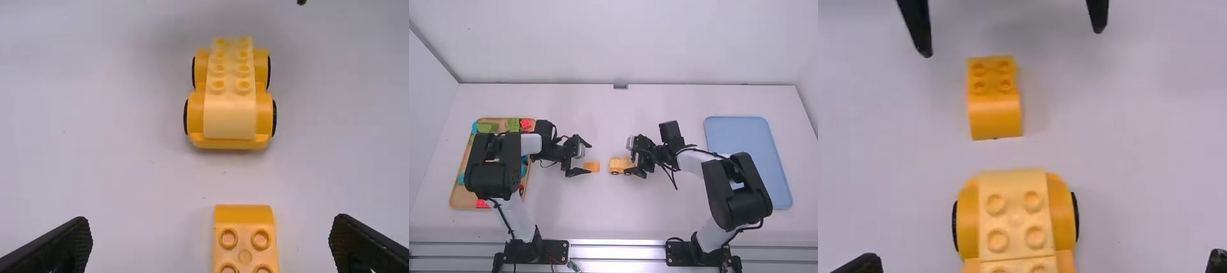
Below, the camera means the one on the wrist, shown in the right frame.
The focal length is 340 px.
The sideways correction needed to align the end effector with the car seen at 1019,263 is 10 millimetres left.
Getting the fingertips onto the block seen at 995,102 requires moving 29 millimetres left, 9 millimetres up and 123 millimetres forward.
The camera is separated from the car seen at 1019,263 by 136 millimetres.
